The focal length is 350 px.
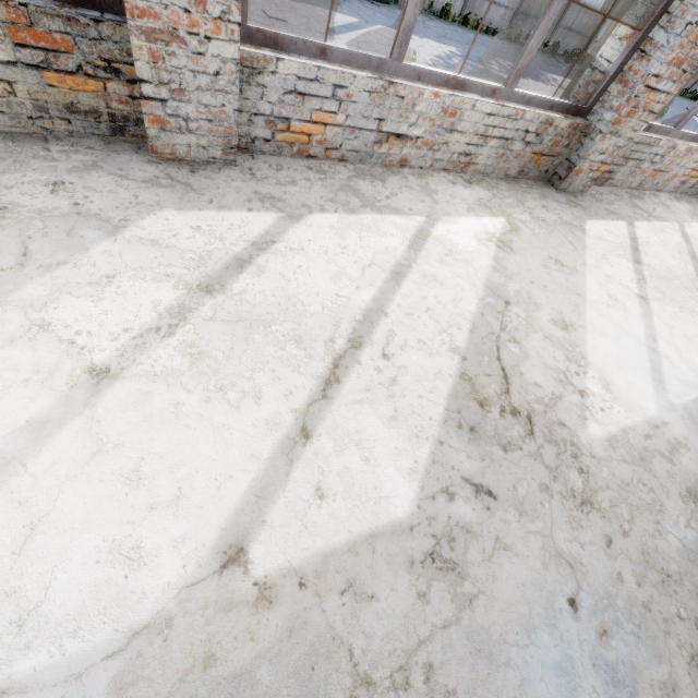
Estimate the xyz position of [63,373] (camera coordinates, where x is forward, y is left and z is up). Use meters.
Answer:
(1.55, 1.27, -0.11)

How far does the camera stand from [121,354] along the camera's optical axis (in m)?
1.67

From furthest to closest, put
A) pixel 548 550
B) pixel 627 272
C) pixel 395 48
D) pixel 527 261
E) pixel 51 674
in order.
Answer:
pixel 627 272 > pixel 527 261 > pixel 395 48 > pixel 548 550 > pixel 51 674

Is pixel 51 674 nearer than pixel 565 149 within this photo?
Yes

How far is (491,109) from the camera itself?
11.0 ft

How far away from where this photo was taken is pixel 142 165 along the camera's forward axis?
2.46 meters

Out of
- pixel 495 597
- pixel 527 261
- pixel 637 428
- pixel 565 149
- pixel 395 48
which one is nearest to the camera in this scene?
pixel 495 597

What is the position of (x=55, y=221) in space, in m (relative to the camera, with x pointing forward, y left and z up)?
(1.99, 1.67, 0.72)

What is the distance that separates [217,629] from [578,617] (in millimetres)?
1568

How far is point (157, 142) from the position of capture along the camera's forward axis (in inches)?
96.2

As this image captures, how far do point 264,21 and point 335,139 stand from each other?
8.28 m

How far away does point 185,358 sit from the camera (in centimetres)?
175

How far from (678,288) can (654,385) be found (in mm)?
1901

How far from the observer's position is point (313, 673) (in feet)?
4.03

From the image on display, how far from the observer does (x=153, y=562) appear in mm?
1274

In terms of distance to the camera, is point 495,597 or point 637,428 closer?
point 495,597

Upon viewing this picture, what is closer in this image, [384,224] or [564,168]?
[384,224]

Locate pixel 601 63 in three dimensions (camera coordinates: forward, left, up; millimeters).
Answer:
(3779, -2734, 3088)

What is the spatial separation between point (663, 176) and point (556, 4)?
3.91 meters

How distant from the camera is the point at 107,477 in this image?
4.53 ft

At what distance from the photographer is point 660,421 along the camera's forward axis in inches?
98.6

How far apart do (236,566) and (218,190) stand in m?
2.39

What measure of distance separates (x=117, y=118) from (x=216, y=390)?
7.09 feet
